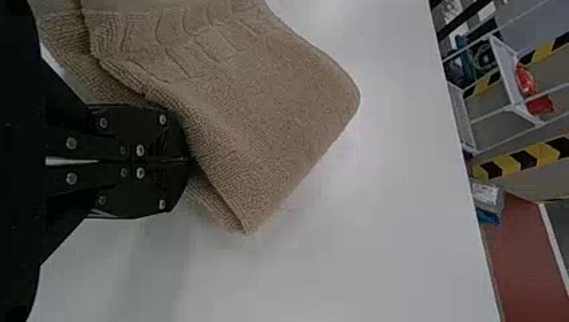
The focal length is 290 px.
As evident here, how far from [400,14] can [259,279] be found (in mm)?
481

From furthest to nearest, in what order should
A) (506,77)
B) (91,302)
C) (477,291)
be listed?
(506,77) > (477,291) > (91,302)

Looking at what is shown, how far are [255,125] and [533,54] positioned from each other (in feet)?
7.744

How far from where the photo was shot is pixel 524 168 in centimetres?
176.9

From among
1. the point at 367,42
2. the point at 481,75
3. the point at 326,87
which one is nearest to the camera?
the point at 326,87

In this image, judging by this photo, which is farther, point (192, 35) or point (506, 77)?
point (506, 77)

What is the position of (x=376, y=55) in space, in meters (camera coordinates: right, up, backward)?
(0.121, 0.144, -0.402)

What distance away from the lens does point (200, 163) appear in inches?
7.90

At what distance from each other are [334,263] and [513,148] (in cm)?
205.9

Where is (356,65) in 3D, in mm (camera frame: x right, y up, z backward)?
(86, 121, -371)

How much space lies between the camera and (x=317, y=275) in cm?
23.7

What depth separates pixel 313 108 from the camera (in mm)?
270

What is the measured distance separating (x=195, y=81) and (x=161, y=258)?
0.129m

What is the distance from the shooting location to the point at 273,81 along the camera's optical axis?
0.264 m

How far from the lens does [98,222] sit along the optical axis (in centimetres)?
17.7

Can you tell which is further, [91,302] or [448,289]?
[448,289]

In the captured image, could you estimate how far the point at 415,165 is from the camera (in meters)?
0.353

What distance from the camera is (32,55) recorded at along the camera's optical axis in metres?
0.098

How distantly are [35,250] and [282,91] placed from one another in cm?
20.6

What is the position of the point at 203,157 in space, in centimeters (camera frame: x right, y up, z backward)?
(-5.8, 0.1, -20.0)

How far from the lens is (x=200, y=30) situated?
0.799ft

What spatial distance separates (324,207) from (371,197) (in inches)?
2.43

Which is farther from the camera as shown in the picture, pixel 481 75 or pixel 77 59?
pixel 481 75
